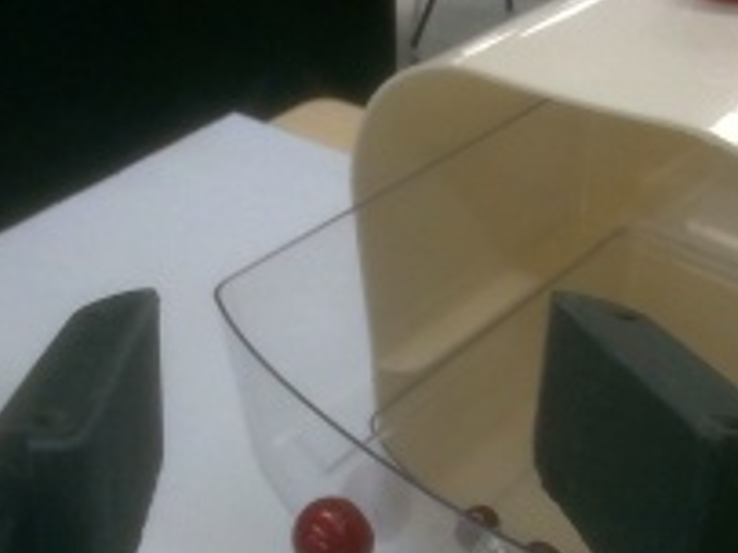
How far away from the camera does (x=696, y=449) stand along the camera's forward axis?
0.073 m

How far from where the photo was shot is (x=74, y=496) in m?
0.065

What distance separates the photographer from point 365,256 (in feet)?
0.759

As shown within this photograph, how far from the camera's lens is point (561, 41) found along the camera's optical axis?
7.03 inches

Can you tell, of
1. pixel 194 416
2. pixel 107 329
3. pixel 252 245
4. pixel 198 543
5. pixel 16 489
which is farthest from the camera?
pixel 252 245

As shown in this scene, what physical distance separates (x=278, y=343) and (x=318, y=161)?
1.270ft

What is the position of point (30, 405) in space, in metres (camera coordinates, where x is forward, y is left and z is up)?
(0.069, 0.031, -0.012)

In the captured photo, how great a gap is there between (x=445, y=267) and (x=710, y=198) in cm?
12.4

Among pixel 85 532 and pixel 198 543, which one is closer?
pixel 85 532

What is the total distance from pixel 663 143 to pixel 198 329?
259 mm

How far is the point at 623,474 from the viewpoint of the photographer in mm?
84

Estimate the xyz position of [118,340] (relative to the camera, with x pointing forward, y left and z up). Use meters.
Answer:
(0.082, 0.027, -0.007)

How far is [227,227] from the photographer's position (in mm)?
531

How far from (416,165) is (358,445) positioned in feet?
0.341

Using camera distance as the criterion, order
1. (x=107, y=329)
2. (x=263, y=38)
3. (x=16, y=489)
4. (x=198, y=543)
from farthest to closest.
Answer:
1. (x=263, y=38)
2. (x=198, y=543)
3. (x=107, y=329)
4. (x=16, y=489)

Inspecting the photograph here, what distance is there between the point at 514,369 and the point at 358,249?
112mm

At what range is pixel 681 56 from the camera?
167 mm

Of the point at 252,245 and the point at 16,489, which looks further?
the point at 252,245

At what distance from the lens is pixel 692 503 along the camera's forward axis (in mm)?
74

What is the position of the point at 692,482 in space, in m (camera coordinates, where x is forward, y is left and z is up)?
(0.073, -0.029, -0.018)

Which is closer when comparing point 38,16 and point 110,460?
point 110,460

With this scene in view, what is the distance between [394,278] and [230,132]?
0.437 meters

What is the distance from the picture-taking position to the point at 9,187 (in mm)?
938
